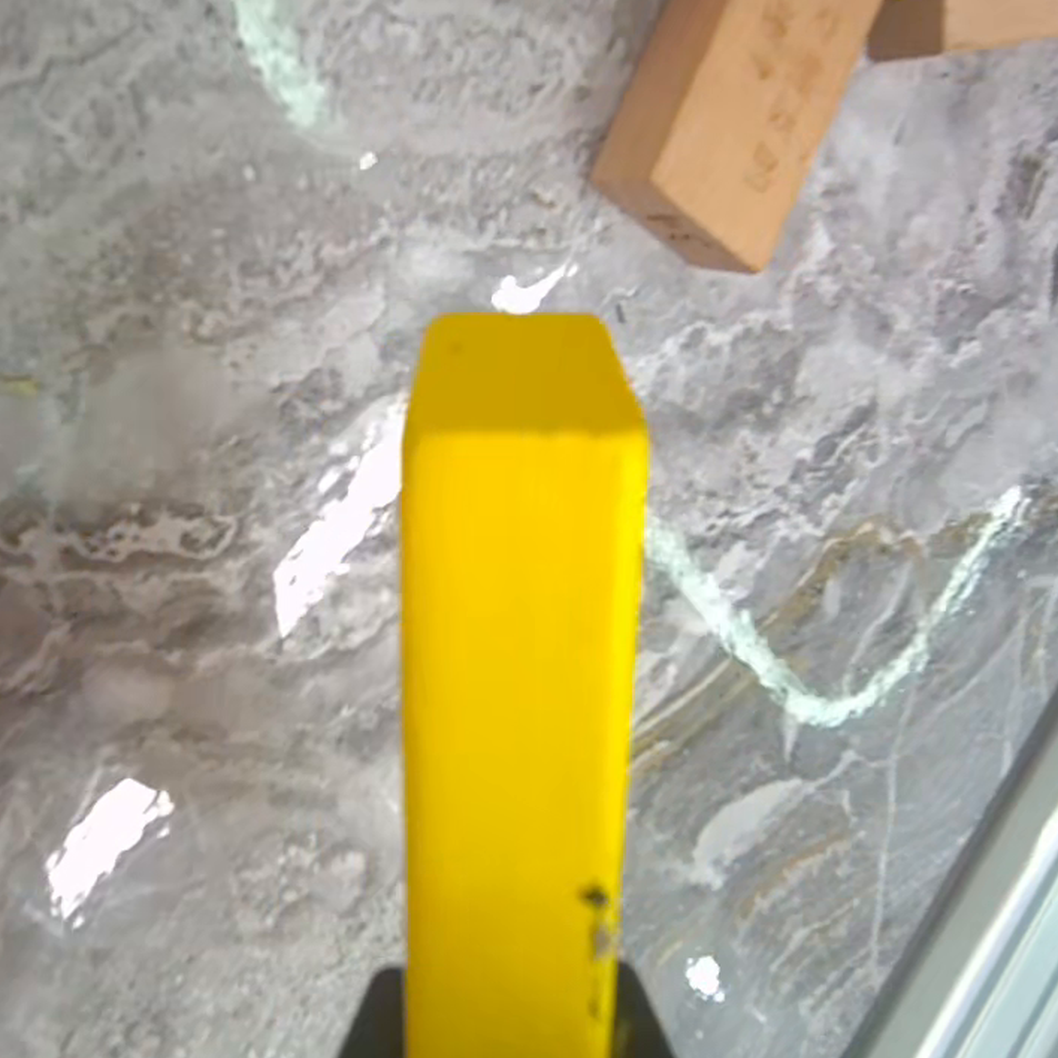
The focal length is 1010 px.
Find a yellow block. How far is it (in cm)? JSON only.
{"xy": [520, 514], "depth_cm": 5.8}
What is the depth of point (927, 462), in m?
0.19
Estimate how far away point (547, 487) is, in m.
0.06
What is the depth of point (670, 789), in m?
0.17
